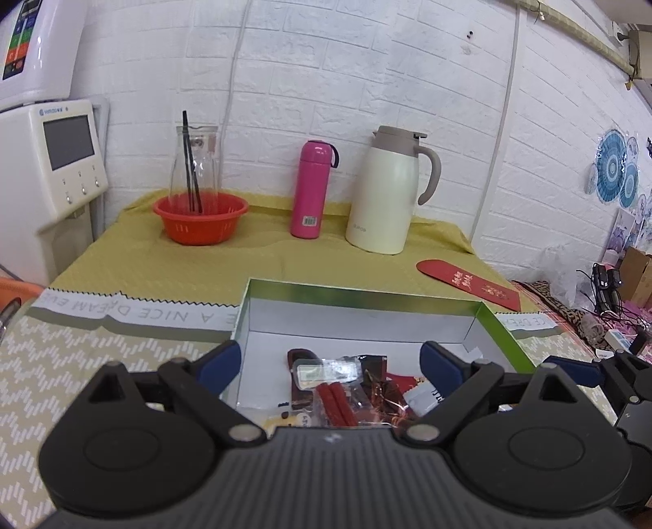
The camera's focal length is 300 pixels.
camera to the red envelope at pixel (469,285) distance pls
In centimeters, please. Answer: 55.8 centimeters.
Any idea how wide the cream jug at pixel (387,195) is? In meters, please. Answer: 0.149 meters.
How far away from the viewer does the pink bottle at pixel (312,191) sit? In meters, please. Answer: 0.589 meters.
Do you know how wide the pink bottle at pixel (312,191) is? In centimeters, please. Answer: 6.4 centimeters.
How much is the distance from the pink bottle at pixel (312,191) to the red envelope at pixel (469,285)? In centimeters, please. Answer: 36.2 centimeters.
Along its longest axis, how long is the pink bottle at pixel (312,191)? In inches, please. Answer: 8.0 inches.
